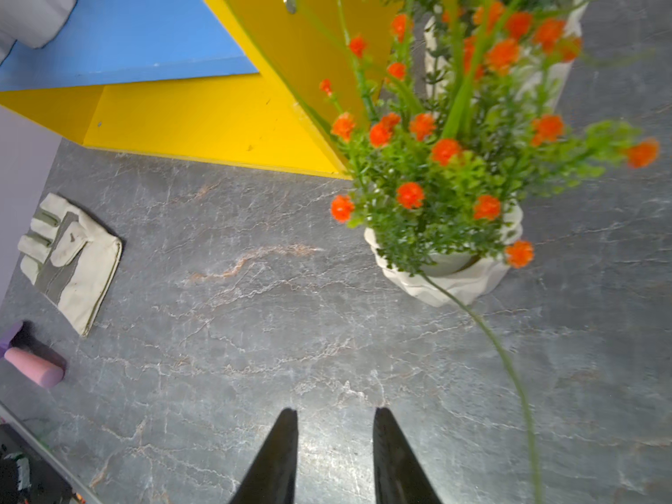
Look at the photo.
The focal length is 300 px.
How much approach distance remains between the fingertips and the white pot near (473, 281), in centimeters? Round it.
7 centimeters

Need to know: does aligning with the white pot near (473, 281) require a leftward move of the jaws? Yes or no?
No

